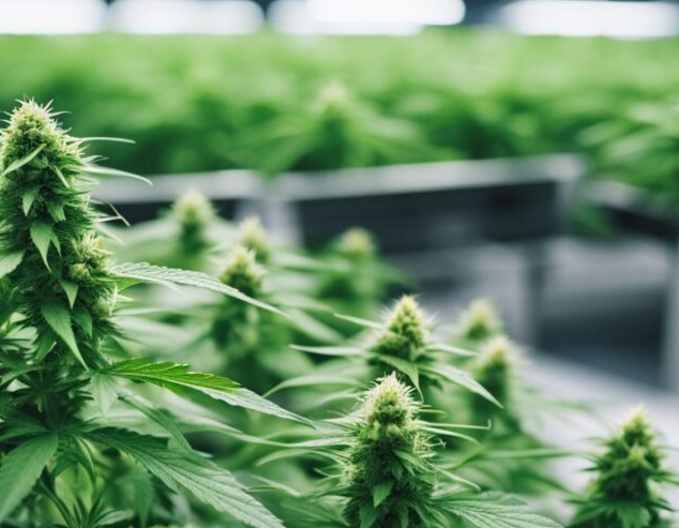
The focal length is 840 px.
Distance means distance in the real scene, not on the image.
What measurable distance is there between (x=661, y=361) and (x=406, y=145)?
106 centimetres

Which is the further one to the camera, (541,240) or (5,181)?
(541,240)

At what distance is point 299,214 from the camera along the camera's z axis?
1.89 m

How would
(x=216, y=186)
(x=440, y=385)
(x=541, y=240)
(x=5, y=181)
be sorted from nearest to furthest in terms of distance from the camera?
1. (x=5, y=181)
2. (x=440, y=385)
3. (x=216, y=186)
4. (x=541, y=240)

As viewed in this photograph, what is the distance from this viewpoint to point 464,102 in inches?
93.4

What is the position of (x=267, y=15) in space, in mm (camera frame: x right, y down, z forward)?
(-460, -1576, 5438)

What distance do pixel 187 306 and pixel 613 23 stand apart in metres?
6.02

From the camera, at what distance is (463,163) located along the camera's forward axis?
226cm

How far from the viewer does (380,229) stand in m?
2.02

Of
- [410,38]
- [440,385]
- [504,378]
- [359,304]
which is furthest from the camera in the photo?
[410,38]

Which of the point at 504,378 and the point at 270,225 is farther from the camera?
the point at 270,225

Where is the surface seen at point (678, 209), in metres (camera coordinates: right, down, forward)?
(0.89, -0.14, 2.22)

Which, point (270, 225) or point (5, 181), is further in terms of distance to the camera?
point (270, 225)

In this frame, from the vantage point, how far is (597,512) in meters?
0.73

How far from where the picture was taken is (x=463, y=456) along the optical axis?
0.75 meters

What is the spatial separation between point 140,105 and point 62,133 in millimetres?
1626

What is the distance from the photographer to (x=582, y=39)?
4.44 m

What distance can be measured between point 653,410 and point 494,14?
4793 mm

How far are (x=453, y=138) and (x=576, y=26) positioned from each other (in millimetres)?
4653

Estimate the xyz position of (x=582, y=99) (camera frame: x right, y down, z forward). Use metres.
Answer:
(0.74, -0.50, 2.60)

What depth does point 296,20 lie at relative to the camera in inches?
234

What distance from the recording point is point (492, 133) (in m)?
2.36

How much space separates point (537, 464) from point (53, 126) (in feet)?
2.32
